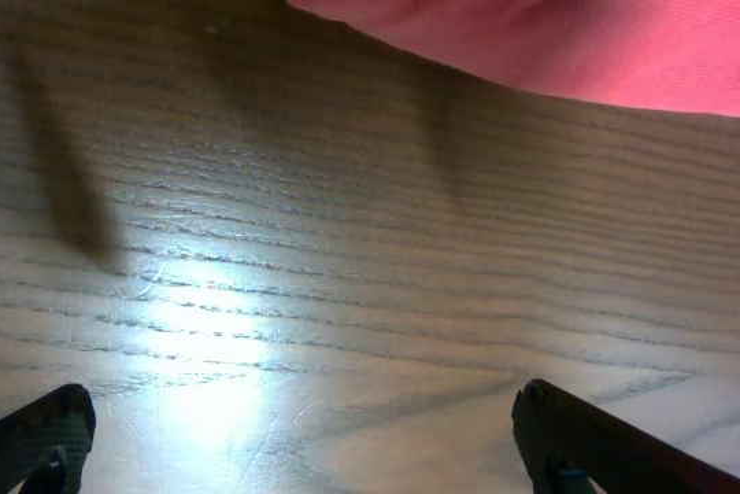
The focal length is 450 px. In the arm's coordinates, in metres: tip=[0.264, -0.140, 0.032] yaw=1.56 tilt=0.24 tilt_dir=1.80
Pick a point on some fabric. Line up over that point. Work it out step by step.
Fabric: pixel (637, 54)
Spot straight below the gripper: (268, 303)
Error right in the image ≈ 0.096 m
Error up in the image ≈ 0.071 m
Image right, in the arm's axes = (cos(yaw), sin(yaw)) = (cos(1.56), sin(1.56)) = (0.011, 1.000)
Image up, in the arm's axes = (-sin(yaw), cos(yaw)) = (-1.000, 0.011)
Move = error right × image right + error up × image up = 0.096 × (0.011, 1.000) + 0.071 × (-1.000, 0.011) = (-0.070, 0.097) m
Goal = tip + move = (0.264, -0.140) + (-0.070, 0.097) = (0.194, -0.043) m
Length of the move = √((-0.070)² + 0.097²) = 0.120 m
Already lined up (within 0.02 m)? 0.120 ≥ 0.02, so no
